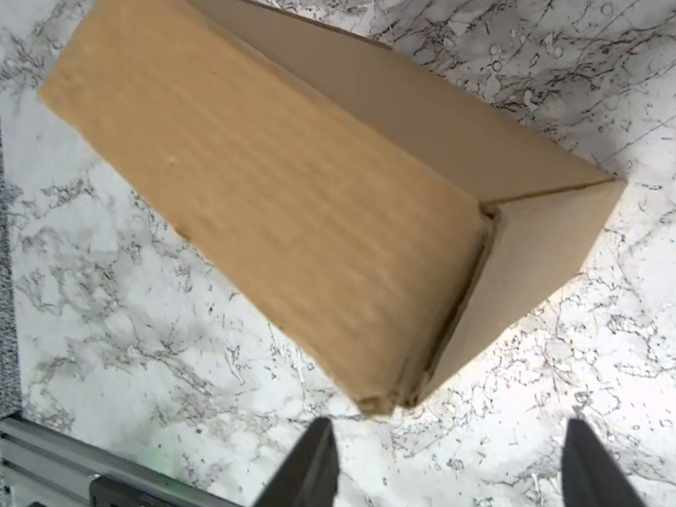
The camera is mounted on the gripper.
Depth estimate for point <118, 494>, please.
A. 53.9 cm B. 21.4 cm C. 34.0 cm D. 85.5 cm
A. 53.9 cm
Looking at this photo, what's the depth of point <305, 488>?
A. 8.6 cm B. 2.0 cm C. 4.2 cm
A. 8.6 cm
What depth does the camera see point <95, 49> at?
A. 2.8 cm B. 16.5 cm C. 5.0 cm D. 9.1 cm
B. 16.5 cm
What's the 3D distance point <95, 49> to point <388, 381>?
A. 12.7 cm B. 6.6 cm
A. 12.7 cm
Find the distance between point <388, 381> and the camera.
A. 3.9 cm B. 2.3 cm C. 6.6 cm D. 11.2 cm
D. 11.2 cm
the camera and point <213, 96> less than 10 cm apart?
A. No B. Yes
A. No
